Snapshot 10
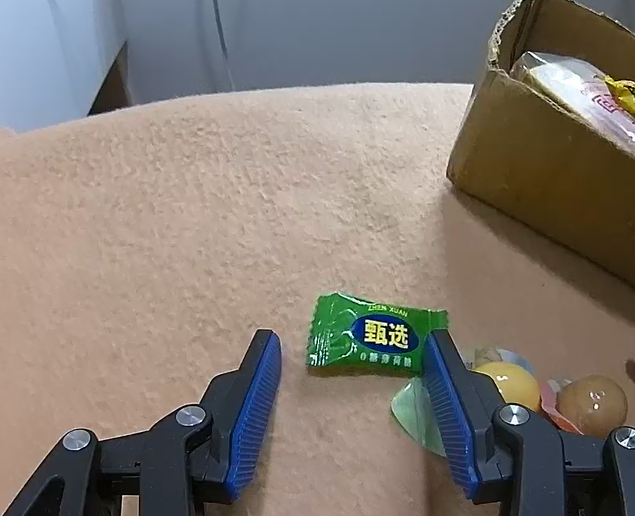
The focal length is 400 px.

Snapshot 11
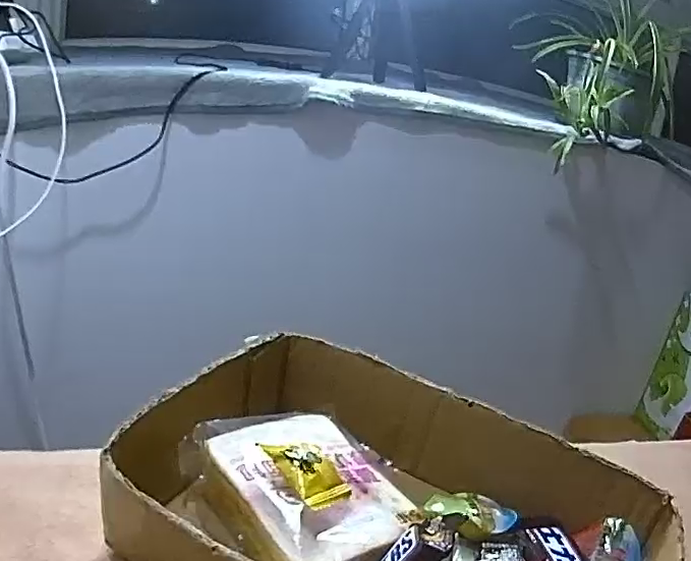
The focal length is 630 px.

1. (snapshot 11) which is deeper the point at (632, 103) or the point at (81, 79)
The point at (632, 103) lies farther out.
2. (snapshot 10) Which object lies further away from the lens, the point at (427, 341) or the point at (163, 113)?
The point at (163, 113), it's more distant.
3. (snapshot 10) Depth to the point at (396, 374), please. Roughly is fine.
Around 12 centimetres.
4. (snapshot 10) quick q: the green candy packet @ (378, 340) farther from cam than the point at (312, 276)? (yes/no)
no
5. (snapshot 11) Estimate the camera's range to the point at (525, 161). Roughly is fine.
The depth is 78 centimetres.
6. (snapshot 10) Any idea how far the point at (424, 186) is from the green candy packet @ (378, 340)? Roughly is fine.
~8 centimetres
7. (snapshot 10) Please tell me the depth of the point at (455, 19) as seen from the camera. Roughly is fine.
Roughly 54 centimetres from the viewpoint.
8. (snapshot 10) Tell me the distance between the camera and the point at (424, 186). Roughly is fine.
Estimated at 17 centimetres.
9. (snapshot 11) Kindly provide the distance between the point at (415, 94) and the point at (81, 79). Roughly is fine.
Looks like 38 centimetres.
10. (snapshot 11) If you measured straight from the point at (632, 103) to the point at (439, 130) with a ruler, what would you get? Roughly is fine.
The distance is about 27 centimetres.
